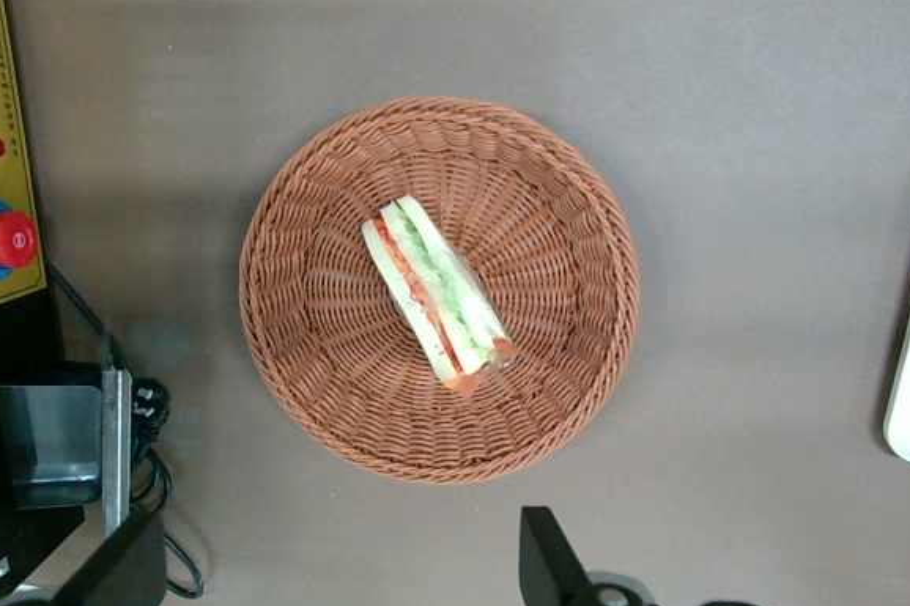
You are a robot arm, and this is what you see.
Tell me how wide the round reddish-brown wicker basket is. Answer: 0.292 m
